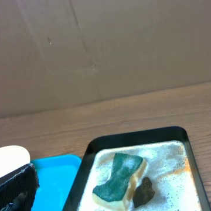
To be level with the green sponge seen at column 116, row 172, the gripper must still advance 15.3 centimetres.
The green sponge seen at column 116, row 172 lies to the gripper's left.
